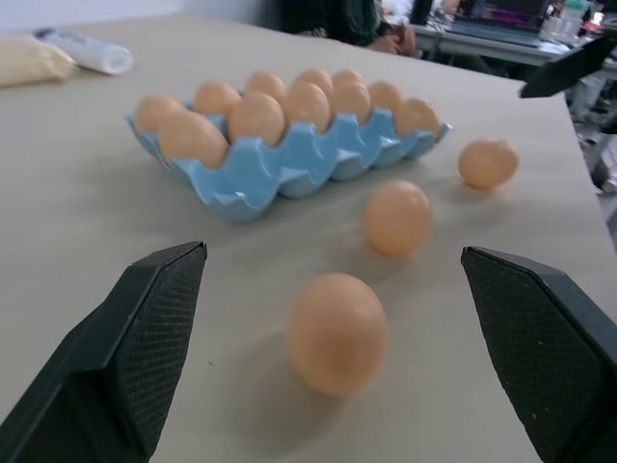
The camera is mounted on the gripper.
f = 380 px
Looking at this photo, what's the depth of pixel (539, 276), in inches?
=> 2.9
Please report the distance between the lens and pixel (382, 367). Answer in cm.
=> 14.4
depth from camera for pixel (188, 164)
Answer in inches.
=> 8.7
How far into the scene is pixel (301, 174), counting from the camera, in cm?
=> 23.1
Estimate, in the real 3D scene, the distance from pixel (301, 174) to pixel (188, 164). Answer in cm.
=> 6.6
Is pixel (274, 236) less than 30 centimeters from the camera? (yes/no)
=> yes
